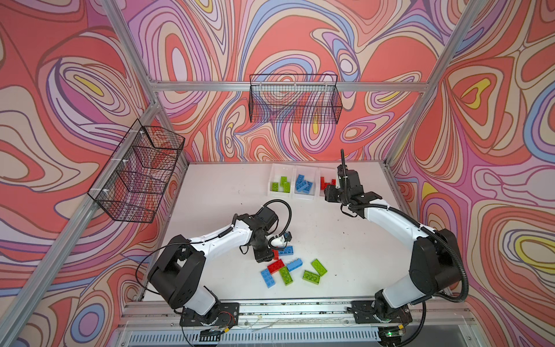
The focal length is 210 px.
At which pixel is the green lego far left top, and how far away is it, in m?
(284, 183), 1.118 m
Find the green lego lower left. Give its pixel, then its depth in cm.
(286, 186), 111.2 cm
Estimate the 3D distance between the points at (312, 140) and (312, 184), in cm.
25.6
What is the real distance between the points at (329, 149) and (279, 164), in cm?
31.8
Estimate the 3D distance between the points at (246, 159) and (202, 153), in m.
0.26
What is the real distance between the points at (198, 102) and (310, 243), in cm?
82.9
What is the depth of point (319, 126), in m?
1.12
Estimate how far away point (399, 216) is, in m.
0.55
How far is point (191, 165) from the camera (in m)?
1.24
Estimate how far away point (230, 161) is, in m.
1.27
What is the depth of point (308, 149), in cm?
122.4
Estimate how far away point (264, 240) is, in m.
0.74
